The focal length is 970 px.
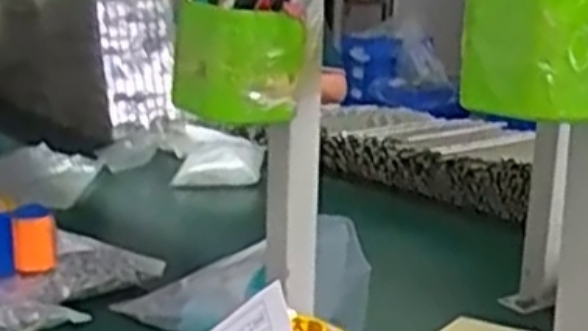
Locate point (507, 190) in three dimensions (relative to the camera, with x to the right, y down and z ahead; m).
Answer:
(0.301, 0.035, 1.360)

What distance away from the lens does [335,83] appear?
2.730 m

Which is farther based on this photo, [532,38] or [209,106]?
[209,106]

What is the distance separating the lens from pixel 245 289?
828 mm

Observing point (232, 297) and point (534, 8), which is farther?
point (232, 297)

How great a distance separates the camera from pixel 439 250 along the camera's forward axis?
1.285 meters

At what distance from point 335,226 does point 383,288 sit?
1.424 feet

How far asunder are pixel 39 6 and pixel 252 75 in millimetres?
1634

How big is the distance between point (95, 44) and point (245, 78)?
1253mm

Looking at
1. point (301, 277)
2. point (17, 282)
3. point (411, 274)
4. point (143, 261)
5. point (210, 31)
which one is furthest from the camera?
point (411, 274)

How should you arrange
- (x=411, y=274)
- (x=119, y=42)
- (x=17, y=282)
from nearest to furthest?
(x=17, y=282) < (x=411, y=274) < (x=119, y=42)

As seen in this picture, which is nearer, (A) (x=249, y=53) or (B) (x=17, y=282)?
(A) (x=249, y=53)

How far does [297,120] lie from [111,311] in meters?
0.348

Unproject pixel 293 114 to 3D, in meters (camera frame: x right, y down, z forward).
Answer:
(-0.001, -0.039, 0.746)

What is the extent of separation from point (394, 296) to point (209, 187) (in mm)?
421

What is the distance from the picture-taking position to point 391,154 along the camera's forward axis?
1.544m

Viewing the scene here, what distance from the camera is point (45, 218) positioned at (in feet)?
3.227

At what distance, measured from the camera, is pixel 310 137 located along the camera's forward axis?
0.769 m

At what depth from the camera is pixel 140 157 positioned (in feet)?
5.682

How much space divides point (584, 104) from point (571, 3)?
51 millimetres

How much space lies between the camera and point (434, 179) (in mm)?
1470

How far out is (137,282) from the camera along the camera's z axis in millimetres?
1069

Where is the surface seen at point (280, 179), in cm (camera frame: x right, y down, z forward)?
(-1.1, 1.1, 78.8)
